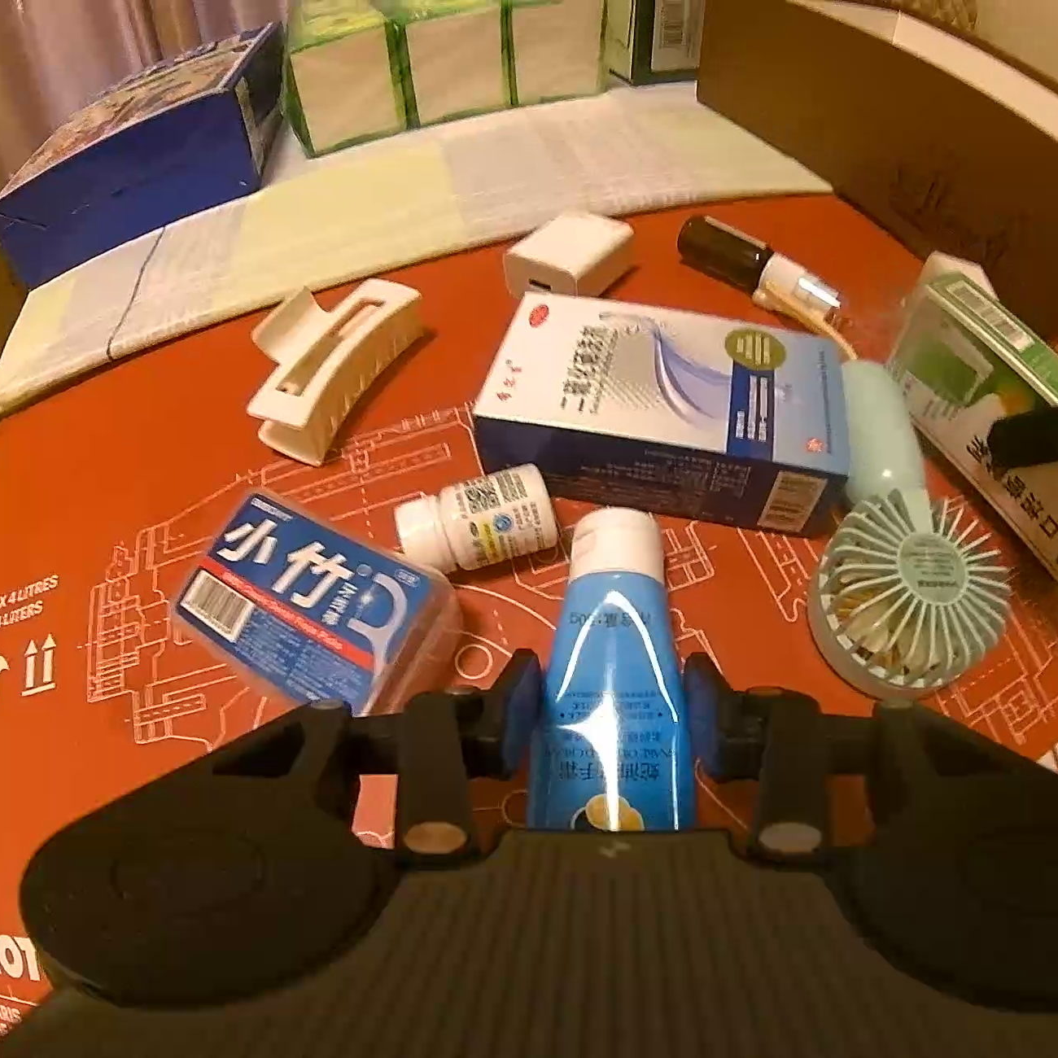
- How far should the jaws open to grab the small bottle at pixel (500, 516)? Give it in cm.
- 2.6 cm
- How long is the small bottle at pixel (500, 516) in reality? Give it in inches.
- 1.9 in
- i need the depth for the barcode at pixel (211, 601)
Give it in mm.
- 151 mm
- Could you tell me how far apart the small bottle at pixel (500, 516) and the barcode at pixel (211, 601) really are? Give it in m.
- 0.094 m
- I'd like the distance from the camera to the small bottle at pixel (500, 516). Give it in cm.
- 17.8 cm
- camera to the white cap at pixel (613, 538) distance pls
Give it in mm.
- 165 mm
